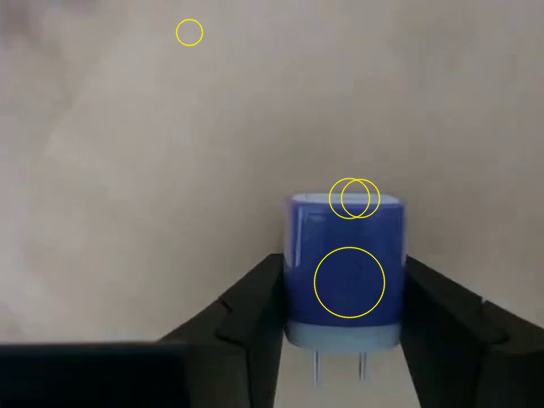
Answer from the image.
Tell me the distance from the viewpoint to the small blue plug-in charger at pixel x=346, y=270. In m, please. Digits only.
0.083

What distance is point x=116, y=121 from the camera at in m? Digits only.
0.117

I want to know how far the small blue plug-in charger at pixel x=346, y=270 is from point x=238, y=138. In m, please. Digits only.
0.056

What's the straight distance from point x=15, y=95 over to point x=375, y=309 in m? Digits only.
0.121

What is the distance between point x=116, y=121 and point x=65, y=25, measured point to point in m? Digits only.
0.032

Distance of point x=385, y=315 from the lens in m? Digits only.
0.084

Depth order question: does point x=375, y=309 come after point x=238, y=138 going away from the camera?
no

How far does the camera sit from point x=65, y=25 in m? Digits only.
0.114

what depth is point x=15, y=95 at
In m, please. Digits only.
0.117

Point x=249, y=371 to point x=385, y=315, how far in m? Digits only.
0.037

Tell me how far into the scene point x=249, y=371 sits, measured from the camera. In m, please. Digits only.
0.062

